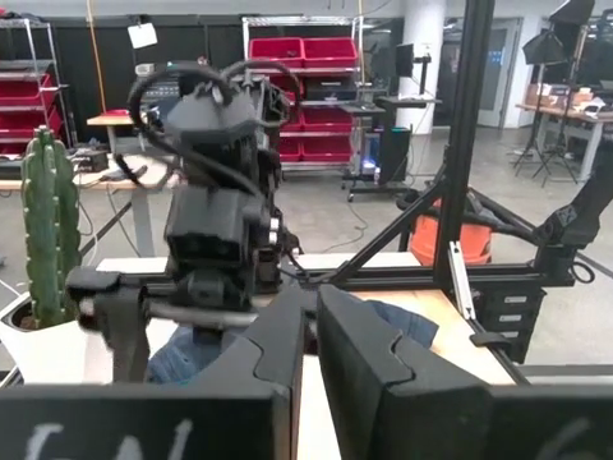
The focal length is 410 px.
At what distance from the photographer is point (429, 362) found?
2.65 inches

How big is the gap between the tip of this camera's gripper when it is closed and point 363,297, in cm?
76.6

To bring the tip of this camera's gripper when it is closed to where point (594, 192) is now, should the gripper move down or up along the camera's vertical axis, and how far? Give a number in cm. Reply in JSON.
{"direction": "up", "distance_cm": 9.0}

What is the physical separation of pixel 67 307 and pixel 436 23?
173.14 inches

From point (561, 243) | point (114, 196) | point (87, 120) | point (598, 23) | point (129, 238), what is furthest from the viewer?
point (598, 23)

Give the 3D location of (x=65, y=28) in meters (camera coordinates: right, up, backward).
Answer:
(-2.466, 2.061, -4.026)

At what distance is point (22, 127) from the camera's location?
4.005m

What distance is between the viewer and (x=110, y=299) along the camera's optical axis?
0.786 ft

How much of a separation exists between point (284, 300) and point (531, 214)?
12.871 feet

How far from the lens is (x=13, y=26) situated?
3884 mm

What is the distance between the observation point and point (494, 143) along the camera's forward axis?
5112 mm

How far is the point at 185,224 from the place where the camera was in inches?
9.52

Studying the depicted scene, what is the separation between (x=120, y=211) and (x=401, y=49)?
2.954 metres

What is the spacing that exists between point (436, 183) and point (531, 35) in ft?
16.776

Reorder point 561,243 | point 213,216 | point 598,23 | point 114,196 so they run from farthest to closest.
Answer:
point 598,23
point 114,196
point 561,243
point 213,216

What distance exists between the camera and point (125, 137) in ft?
13.542

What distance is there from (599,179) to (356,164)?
11.851 feet

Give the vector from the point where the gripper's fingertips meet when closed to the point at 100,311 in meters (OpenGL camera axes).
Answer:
(-0.126, -0.029, -0.130)

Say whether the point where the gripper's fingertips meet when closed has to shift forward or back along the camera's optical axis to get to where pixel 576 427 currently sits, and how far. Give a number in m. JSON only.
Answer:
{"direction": "back", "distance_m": 0.073}

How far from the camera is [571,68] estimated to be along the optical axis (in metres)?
4.608

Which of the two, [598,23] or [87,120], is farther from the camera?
[598,23]

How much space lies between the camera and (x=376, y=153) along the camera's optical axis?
4.204 metres

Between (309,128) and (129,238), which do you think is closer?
(129,238)

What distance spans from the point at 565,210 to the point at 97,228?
3145mm

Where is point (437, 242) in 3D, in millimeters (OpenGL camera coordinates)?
(263, -25, -863)

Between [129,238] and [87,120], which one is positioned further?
[87,120]

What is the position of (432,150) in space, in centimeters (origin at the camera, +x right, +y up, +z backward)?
(123.2, 78.8, -420.6)
